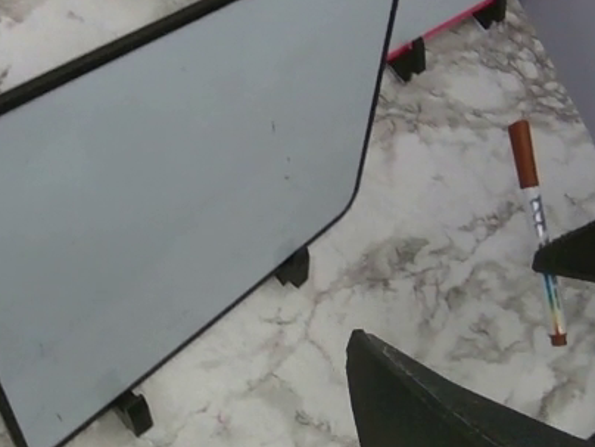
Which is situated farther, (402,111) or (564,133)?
(564,133)

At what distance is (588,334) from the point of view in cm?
63.6

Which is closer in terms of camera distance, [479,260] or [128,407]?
[128,407]

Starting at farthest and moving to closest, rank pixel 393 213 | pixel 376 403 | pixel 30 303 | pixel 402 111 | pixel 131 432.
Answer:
pixel 402 111 > pixel 393 213 > pixel 131 432 > pixel 30 303 > pixel 376 403

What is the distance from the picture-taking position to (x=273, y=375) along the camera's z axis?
1.452ft

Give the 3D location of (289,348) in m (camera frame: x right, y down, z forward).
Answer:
(-0.007, 0.089, 0.457)

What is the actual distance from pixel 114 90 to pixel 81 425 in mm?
196

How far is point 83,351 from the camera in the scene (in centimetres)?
30.3

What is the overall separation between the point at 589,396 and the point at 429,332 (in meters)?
0.182

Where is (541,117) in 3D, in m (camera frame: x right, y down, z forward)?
(0.247, -0.108, 0.722)

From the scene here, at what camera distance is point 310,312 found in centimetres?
47.8

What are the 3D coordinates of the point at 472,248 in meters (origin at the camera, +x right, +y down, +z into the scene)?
(0.149, 0.023, 0.595)

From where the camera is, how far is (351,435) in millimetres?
459

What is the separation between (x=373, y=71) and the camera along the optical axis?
414 mm

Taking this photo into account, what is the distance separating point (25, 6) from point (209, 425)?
321 millimetres

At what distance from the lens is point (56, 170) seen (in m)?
0.235

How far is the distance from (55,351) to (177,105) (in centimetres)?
12.8

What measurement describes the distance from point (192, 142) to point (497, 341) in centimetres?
37.4

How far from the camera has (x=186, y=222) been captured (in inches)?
12.68

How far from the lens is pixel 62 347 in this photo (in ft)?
0.945

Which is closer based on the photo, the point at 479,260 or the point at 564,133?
the point at 479,260

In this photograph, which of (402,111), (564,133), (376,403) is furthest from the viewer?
(564,133)

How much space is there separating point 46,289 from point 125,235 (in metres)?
0.046
